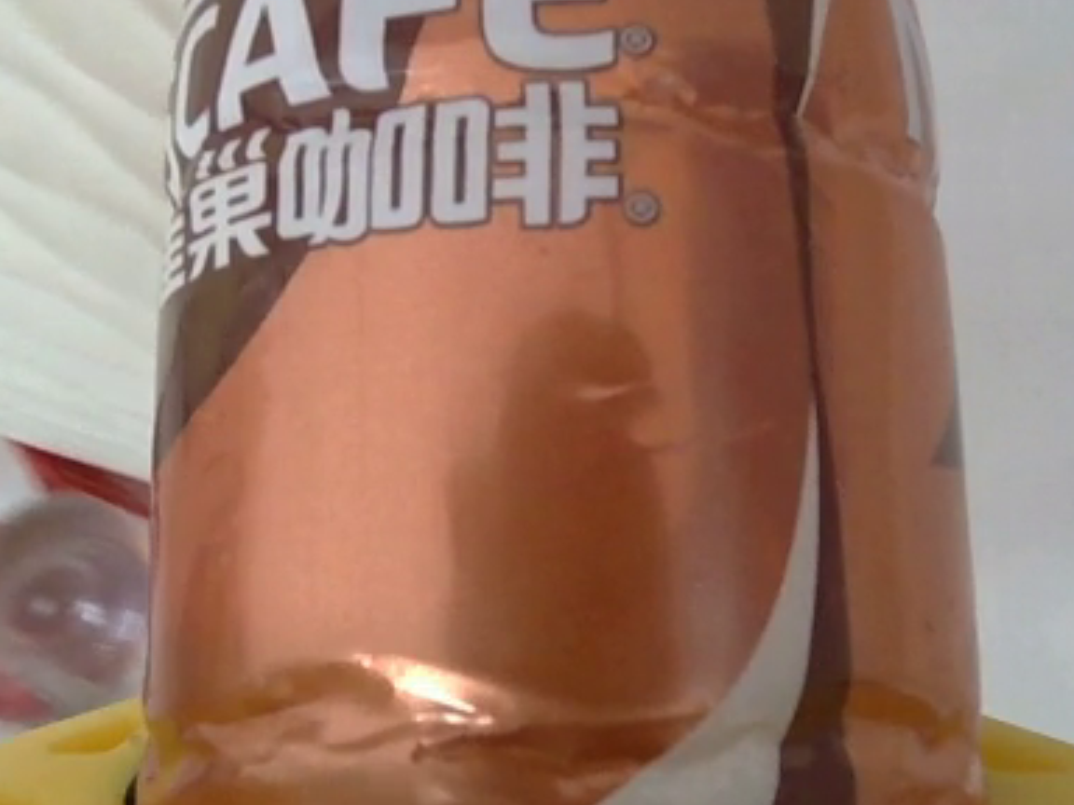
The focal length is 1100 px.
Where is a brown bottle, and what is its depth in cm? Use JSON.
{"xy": [566, 697], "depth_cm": 5.6}
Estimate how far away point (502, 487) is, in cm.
5.9
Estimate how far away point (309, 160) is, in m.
0.065
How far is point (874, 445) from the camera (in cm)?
6.6
